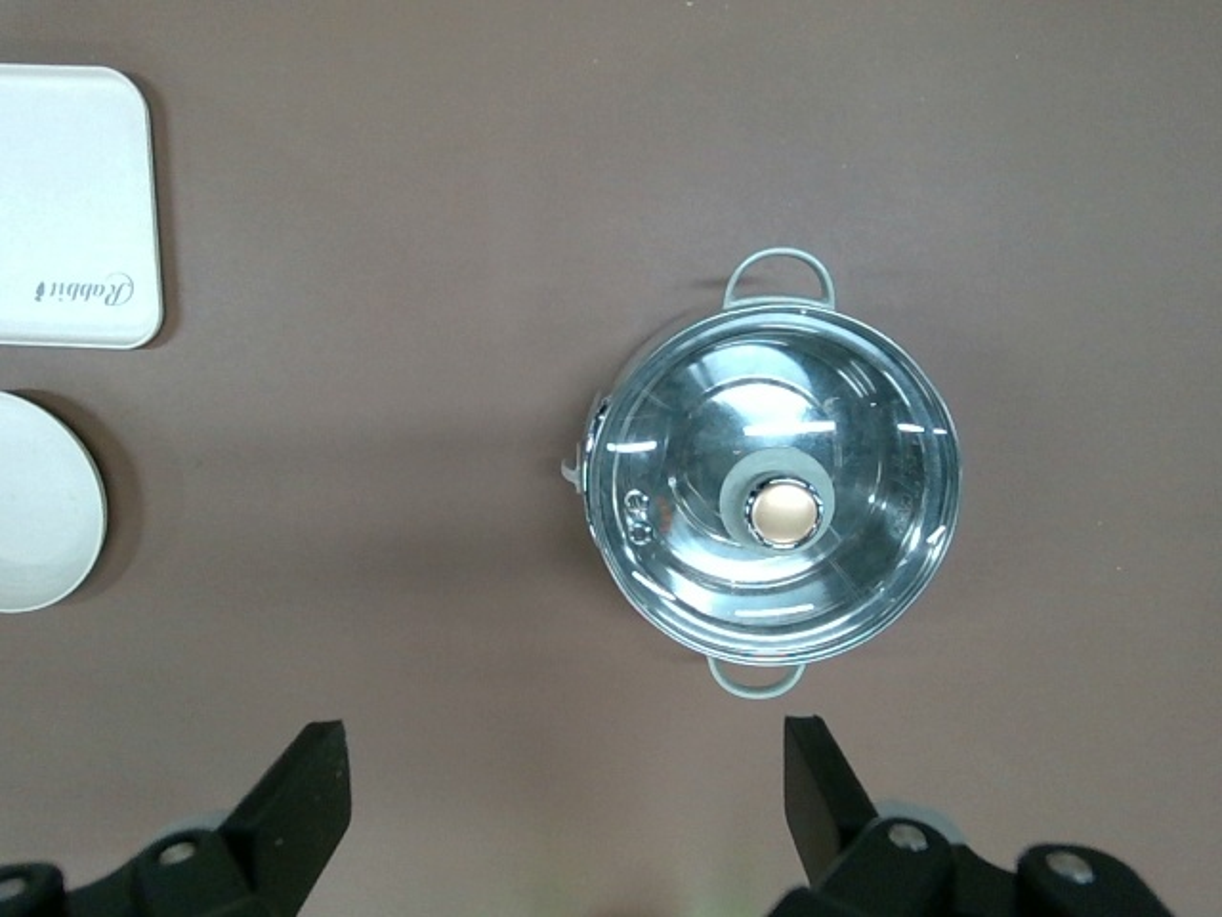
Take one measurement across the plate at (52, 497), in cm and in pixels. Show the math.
Actual span ≈ 16.6 cm
Edges: (53, 417), (53, 602)
Span in pixels = 602 - 417 = 185 px
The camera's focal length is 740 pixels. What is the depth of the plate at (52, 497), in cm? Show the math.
Distance from the camera = focal length * actual span / span in pixels = 740 * 16.6 / 185 = 66.4 cm
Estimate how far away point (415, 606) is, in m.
0.655
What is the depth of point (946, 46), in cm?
55.2
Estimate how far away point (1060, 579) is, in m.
0.614
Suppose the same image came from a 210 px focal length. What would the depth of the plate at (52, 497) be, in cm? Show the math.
Distance from the camera = focal length * actual span / span in pixels = 210 * 16.6 / 185 = 18.8 cm
